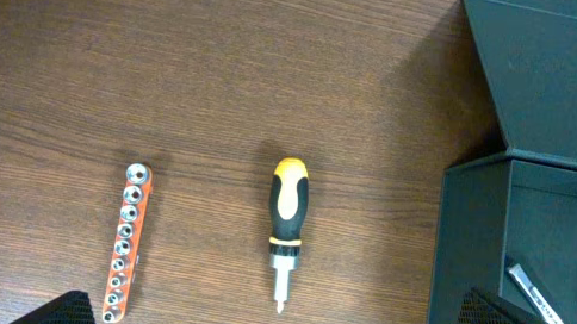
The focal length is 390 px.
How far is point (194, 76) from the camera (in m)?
0.327
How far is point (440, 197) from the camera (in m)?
0.332
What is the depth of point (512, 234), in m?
0.334
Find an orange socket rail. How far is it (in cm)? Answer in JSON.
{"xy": [138, 188], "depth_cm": 29.4}
